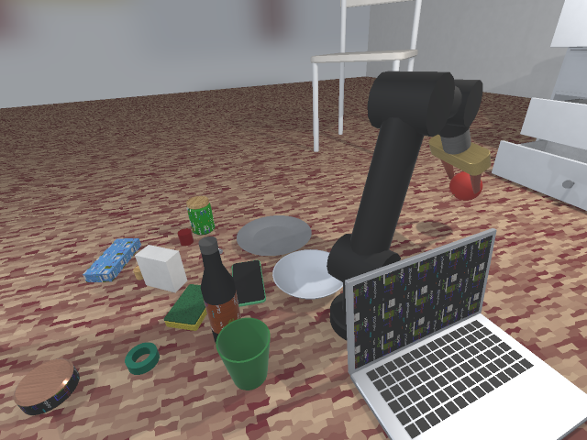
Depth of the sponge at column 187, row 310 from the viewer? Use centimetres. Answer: 65.5 centimetres
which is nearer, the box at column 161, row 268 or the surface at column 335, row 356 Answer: the surface at column 335, row 356
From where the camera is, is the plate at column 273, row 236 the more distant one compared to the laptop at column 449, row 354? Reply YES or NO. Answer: YES
